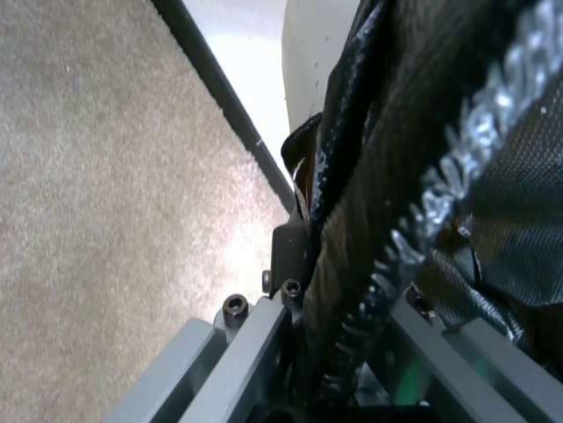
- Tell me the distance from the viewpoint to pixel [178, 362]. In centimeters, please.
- 7.5 cm.
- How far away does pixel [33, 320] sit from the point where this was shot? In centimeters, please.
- 35.2 cm.
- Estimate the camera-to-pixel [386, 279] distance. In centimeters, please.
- 6.0 cm.
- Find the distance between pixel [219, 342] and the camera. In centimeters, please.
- 8.7 cm.
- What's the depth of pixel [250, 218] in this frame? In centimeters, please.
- 65.6 cm.
